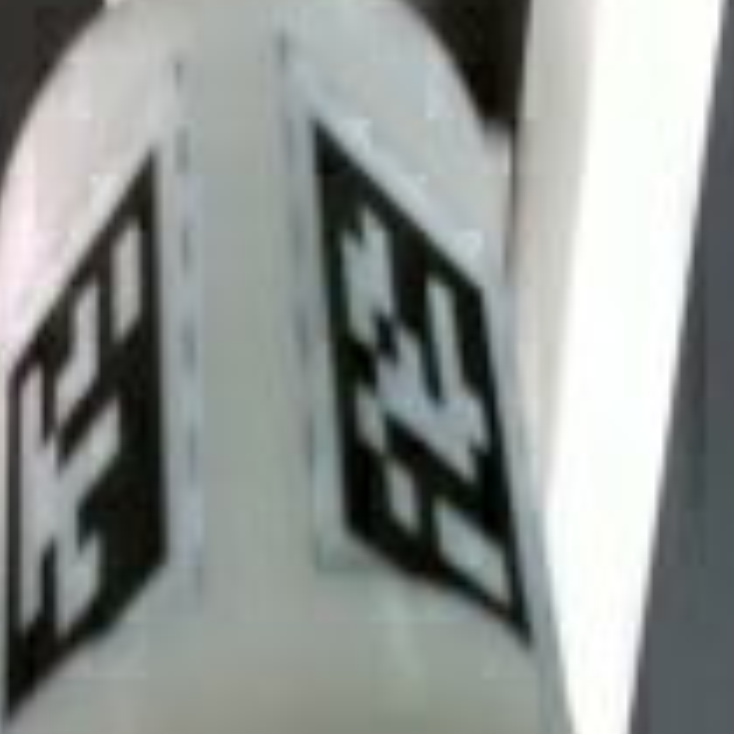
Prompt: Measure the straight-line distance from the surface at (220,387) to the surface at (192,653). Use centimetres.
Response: roughly 1.2 centimetres

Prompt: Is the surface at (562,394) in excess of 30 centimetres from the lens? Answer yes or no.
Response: no

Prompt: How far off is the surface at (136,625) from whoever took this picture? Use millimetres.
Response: roughly 67 millimetres

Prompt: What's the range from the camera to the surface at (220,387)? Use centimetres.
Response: roughly 7.3 centimetres

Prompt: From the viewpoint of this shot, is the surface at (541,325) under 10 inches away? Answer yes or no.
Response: yes

